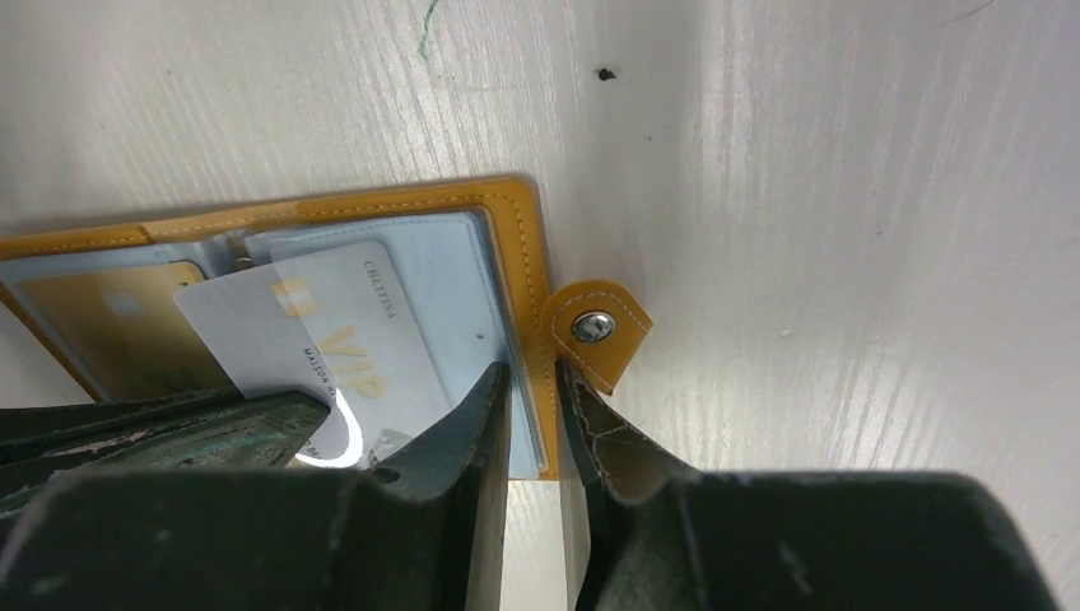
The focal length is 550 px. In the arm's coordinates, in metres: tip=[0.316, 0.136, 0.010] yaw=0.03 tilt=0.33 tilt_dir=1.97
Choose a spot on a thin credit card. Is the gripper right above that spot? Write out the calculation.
Thin credit card: at (302, 321)
Going straight down, the gripper lands at: (532, 363)
Gap right in the image ≈ -0.062 m
Gap up in the image ≈ 0.013 m
Image right, in the arm's axes = (cos(yaw), sin(yaw)) = (cos(0.03), sin(0.03)) = (1.000, 0.030)
Image up, in the arm's axes = (-sin(yaw), cos(yaw)) = (-0.030, 1.000)
Move = gap right × image right + gap up × image up = -0.062 × (1.000, 0.030) + 0.013 × (-0.030, 1.000) = (-0.062, 0.011) m
Goal = tip + move = (0.316, 0.136) + (-0.062, 0.011) = (0.254, 0.147) m
Distance to move = √((-0.062)² + 0.011²) = 0.063 m
Lined up (within 0.02 m)? 0.063 ≥ 0.02, so no
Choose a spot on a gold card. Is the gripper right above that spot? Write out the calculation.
Gold card: at (125, 331)
Going straight down, the gripper lands at: (532, 363)
Gap right in the image ≈ -0.118 m
Gap up in the image ≈ 0.004 m
Image right, in the arm's axes = (cos(yaw), sin(yaw)) = (cos(0.03), sin(0.03)) = (1.000, 0.030)
Image up, in the arm's axes = (-sin(yaw), cos(yaw)) = (-0.030, 1.000)
Move = gap right × image right + gap up × image up = -0.118 × (1.000, 0.030) + 0.004 × (-0.030, 1.000) = (-0.118, 0.000) m
Goal = tip + move = (0.316, 0.136) + (-0.118, 0.000) = (0.198, 0.136) m
Distance to move = √((-0.118)² + 0.000²) = 0.118 m
Lined up (within 0.02 m)? 0.118 ≥ 0.02, so no
